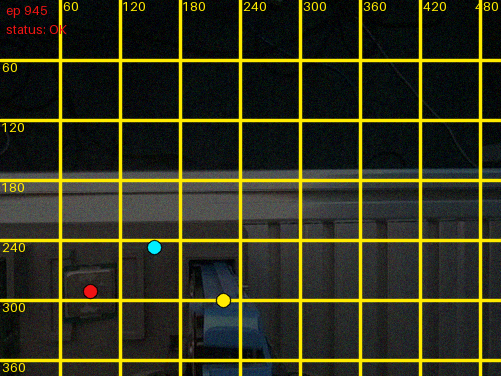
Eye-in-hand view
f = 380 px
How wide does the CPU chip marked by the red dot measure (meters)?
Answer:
0.033m.
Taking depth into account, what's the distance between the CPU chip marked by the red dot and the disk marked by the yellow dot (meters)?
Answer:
0.141m.
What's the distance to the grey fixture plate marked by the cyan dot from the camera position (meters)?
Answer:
0.260m.
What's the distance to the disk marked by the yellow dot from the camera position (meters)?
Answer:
0.138m.
